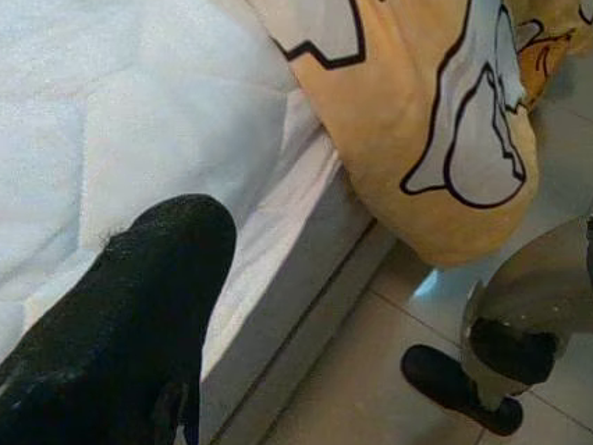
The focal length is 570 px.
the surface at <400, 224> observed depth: 496 millimeters
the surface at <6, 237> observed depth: 287 millimeters
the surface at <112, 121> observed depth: 313 millimeters
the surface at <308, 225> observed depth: 393 millimeters
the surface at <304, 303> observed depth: 535 millimeters
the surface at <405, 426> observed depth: 809 millimeters
